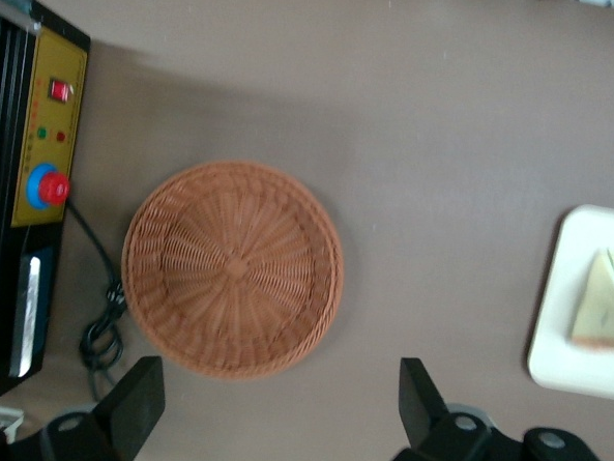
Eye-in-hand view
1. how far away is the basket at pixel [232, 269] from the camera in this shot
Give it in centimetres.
57.0 centimetres.
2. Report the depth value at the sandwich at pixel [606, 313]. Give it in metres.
0.533 metres.
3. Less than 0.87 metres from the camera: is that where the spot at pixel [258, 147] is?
Yes.
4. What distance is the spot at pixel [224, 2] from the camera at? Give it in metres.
0.552 metres.
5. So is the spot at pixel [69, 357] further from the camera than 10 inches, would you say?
Yes.
